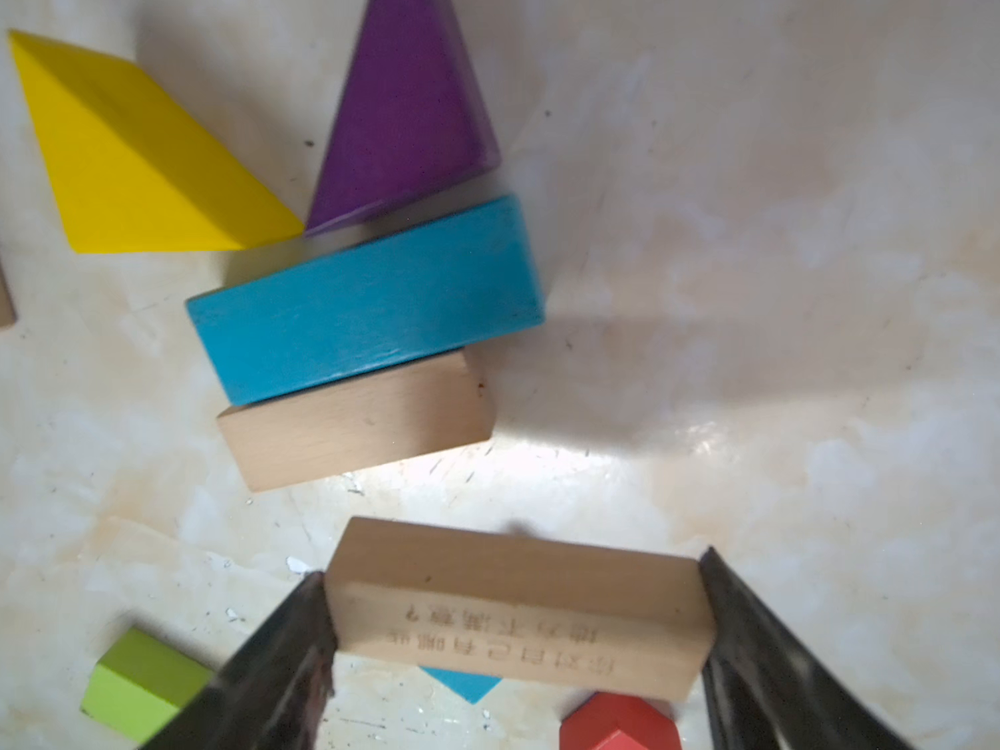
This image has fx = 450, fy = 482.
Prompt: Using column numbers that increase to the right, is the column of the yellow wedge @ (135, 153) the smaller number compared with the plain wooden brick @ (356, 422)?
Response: yes

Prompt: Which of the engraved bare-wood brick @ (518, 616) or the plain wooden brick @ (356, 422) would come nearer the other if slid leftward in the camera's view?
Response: the engraved bare-wood brick

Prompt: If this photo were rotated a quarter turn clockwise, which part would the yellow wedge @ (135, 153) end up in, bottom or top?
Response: top

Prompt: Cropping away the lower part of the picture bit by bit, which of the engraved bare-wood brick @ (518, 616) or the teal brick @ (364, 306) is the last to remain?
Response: the teal brick

